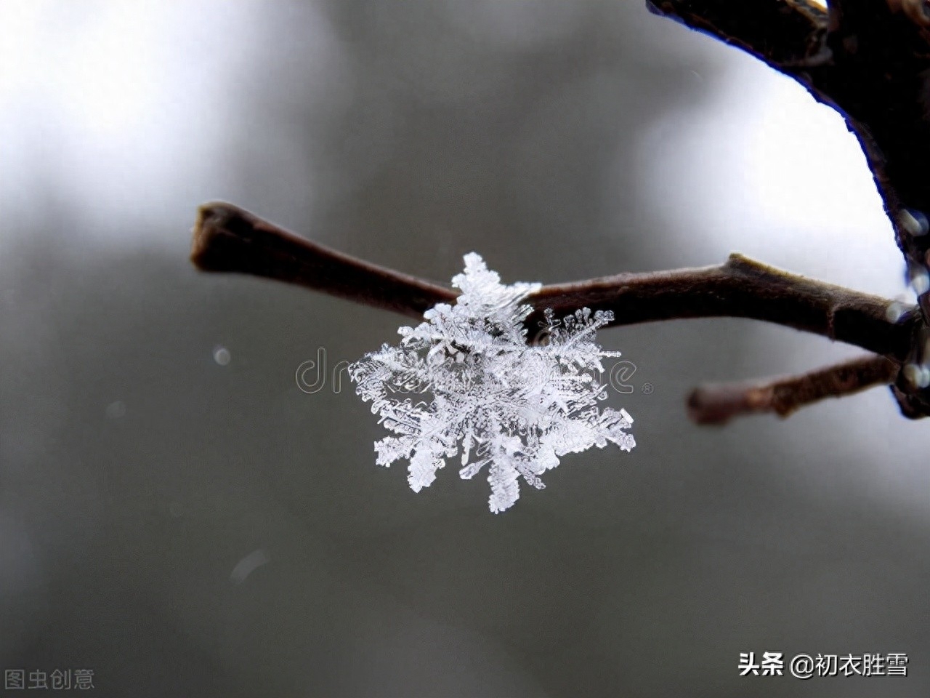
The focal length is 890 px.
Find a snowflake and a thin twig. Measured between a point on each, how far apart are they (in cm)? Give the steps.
Snowflake: at (491, 389), depth ~ 1.7 cm
Thin twig: at (610, 292), depth ~ 1.6 cm
Gap across the image ~ 0.3 cm
Depth gap = 1.7 - 1.6 = 0.1 cm
Total distance = sqrt(gap across the image**2 + depth gap**2) = sqrt(0.3**2 + 0.1**2) = 0.3 cm
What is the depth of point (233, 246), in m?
0.016
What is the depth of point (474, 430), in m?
0.017
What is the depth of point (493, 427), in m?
0.017
